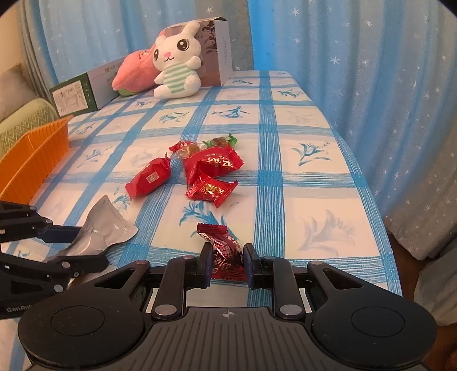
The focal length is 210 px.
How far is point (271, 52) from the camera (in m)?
0.58
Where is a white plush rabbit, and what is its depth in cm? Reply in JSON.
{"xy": [176, 63], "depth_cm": 38.9}
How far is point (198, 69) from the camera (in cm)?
45.9
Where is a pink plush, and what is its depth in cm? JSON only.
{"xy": [134, 71], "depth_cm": 47.0}
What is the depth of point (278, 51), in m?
0.57
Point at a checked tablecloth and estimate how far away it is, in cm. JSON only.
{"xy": [314, 171], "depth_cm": 23.8}
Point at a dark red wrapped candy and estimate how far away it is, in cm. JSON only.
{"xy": [224, 248], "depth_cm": 14.0}
